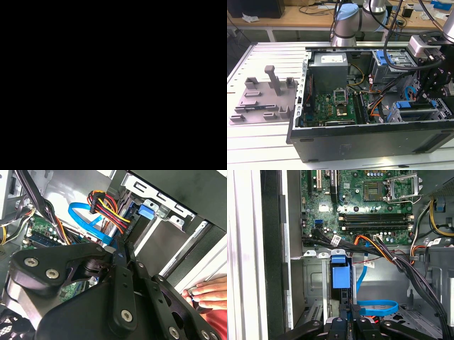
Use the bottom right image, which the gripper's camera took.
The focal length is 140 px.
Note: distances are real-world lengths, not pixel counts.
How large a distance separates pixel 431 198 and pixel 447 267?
0.159 meters

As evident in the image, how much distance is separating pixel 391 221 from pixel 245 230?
333mm

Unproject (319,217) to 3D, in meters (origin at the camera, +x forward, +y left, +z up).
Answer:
(0.308, 0.044, 0.084)

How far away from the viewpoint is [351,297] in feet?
0.602

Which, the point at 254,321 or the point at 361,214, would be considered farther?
the point at 254,321

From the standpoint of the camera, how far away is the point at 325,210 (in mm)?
307

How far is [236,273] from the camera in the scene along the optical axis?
1.080 ft

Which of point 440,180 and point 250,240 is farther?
point 250,240

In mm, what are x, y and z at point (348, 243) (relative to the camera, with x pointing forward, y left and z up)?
(242, -15, 23)

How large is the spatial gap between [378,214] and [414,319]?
0.731 ft

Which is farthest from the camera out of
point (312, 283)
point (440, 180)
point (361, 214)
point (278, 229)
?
point (312, 283)

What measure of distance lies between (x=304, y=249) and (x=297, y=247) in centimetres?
4.7

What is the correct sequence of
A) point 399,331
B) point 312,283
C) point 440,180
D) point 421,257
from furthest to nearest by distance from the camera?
point 312,283 → point 421,257 → point 440,180 → point 399,331

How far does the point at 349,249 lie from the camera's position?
0.250m

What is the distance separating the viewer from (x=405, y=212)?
1.021ft

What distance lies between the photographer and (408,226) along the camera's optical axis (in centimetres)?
29.6

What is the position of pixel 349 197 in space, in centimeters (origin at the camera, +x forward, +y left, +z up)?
(30.9, -2.2, 13.0)

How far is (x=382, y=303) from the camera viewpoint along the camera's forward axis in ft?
0.702

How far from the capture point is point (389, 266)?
33.2 centimetres

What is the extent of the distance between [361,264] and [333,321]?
0.746 ft

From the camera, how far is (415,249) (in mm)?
292

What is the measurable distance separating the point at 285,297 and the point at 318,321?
6.8cm
